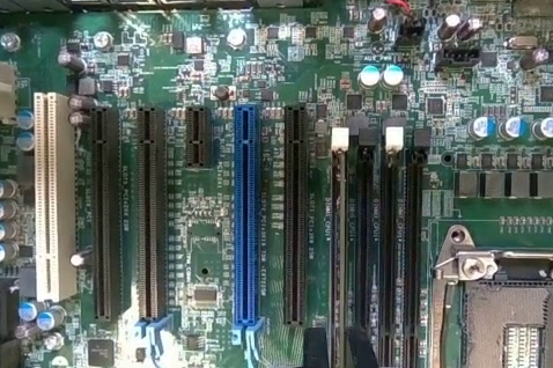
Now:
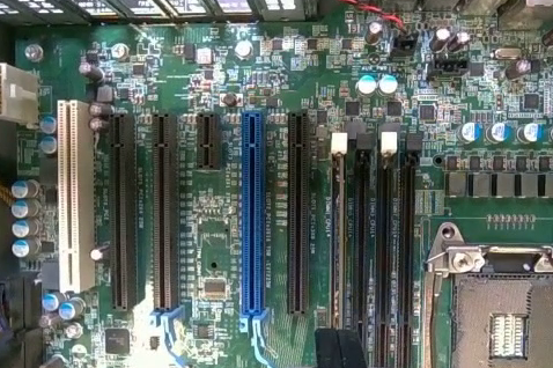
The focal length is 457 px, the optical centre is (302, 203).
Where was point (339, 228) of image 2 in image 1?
[340, 231]
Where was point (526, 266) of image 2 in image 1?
[543, 273]
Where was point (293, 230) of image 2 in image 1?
[290, 234]
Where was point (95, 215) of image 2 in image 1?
[76, 217]
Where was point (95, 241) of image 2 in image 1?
[76, 245]
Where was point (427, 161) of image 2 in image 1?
[435, 159]
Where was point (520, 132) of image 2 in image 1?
[536, 127]
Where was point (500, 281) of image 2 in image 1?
[514, 289]
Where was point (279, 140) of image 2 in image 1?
[275, 136]
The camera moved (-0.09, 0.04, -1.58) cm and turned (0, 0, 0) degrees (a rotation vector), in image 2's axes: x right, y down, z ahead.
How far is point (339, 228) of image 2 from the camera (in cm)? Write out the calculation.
Same point in image 1: (340, 231)
Lens distortion: small
Without the rotation = (340, 231) rotated by (0, 0, 0) degrees = (340, 231)
Shift in y = 231 - 228 = 3 px, too small to triangulate
Estimated depth ≈ 20.8 cm
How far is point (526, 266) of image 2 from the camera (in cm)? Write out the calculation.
Same point in image 1: (543, 273)
Lens distortion: small
Without the rotation = (543, 273) rotated by (0, 0, 0) degrees = (543, 273)
Shift in x = 543 - 526 = 17 px
Pixels from centre = 543 - 302 = 241 px
Depth = (focal length × move right - pixels from centre × move ahead) / shift = (457 × (-0.09) - 241 × (-1.58)) / 17 = (-41.13 - (-380.78)) / 17 = 339.65 / 17 = 20.0 cm
